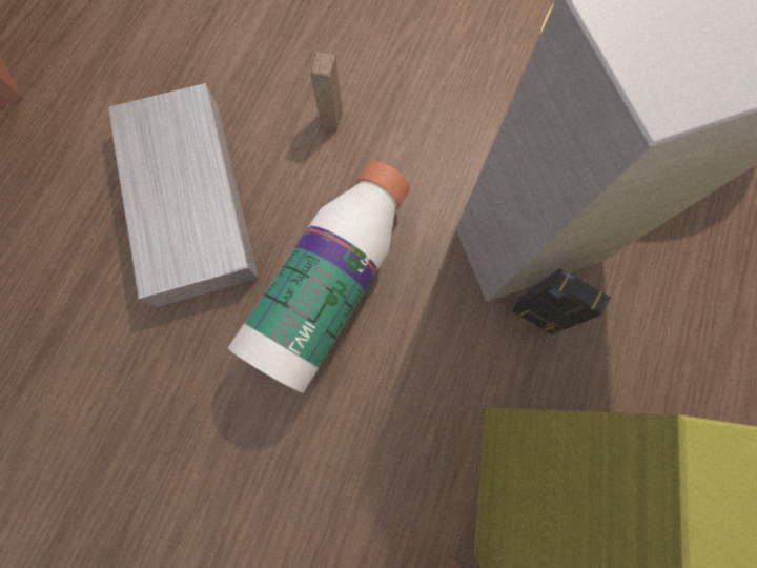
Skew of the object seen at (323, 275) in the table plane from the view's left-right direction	60 deg
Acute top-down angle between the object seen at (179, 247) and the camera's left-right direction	73 deg
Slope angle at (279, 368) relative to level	26 deg
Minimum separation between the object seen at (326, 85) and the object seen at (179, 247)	65 mm
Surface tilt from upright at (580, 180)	0 deg
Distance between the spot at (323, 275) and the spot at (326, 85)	117 mm
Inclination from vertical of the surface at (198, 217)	90 deg
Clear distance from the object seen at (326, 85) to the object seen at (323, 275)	46 mm
